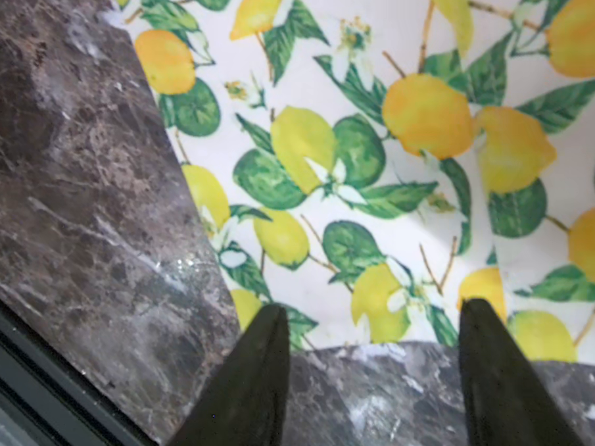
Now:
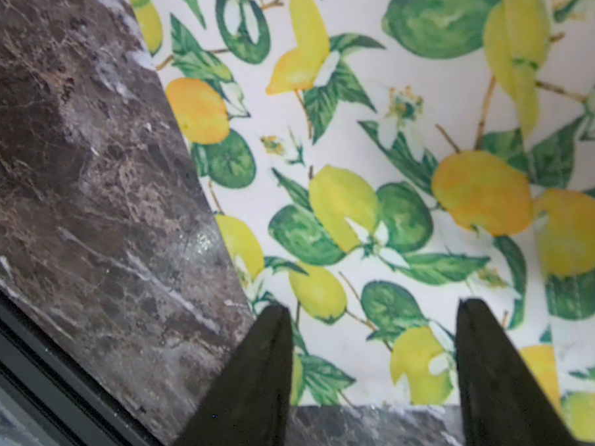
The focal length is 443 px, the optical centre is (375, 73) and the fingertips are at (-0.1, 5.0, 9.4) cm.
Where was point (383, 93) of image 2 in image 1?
[335, 25]
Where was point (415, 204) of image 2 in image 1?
[368, 136]
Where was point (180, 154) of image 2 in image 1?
[149, 112]
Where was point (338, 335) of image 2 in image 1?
[301, 280]
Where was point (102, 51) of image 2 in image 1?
[75, 13]
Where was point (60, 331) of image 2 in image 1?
[28, 308]
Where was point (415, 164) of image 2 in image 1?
[366, 94]
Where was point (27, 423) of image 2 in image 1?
out of view
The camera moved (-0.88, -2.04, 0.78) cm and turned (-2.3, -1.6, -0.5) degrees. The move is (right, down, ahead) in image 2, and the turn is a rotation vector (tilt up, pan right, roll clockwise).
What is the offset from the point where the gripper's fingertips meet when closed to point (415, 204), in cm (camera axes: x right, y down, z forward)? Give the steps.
Same point in image 1: (368, 136)
Lens distortion: small
Corrected for the turn = (368, 136) rotated by (2.3, 1.6, 0.5) degrees = (380, 118)
Disparity in y = 118 − 204 = -86 px
Pixels from centre = 118 − 73 = 45 px
Depth = (focal length × move down − pixels from centre × move ahead) ÷ disparity = (443 × (-2.04) − 45 × 0.78) ÷ (-86) = (-903.72 − 35.1) ÷ (-86) = -938.82 ÷ (-86) = 10.9 cm
Right of the camera ≈ 1.0 cm
Down from the camera ≈ 3.0 cm
Offset = (right, down, depth) − fingertips = (1.0, 3.0, 10.9) − (-0.1, 5.0, 9.4) = (1.1, -2.0, 1.5) cm
Would closing now pinch that exact spot? no
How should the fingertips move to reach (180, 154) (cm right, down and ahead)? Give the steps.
Same point in image 1: (149, 112)
Lens distortion: small
Corrected for the turn = (149, 112) rotated by (2.3, 1.6, 0.5) degrees = (165, 92)
Disparity in y = 92 − 154 = -62 px
Pixels from centre = 92 − 73 = 19 px
Depth = (focal length × move down − pixels from centre × move ahead) ÷ disparity = (443 × (-2.04) − 19 × 0.78) ÷ (-62) = (-903.72 − 14.82) ÷ (-62) = -918.54 ÷ (-62) = 14.8 cm
Right of the camera ≈ -6.5 cm
Down from the camera ≈ 2.5 cm
Offset = (right, down, depth) − fingertips = (-6.5, 2.5, 14.8) − (-0.1, 5.0, 9.4) = (-6.4, -2.5, 5.4) cm
Would closing now pinch that exact spot? no
